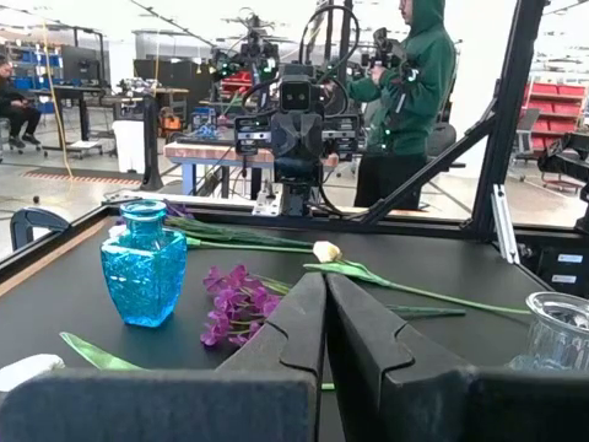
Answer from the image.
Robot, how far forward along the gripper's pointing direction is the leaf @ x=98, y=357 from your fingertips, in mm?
180 mm
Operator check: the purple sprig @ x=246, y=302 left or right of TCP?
left
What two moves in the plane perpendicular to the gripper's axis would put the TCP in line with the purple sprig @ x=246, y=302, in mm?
left 61 mm; down 177 mm
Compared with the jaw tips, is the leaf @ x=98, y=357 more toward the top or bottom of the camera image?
bottom
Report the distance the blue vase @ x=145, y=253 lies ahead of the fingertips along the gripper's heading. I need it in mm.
255 mm
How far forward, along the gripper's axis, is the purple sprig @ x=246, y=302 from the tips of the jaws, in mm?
289 mm
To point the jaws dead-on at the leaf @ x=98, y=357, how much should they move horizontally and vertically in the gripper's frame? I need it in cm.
left 17.4 cm; down 16.6 cm
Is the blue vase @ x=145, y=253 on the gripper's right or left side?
left
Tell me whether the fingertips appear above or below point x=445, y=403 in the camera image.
above
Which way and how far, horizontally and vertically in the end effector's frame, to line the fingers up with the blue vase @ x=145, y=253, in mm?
left 153 mm; down 103 mm
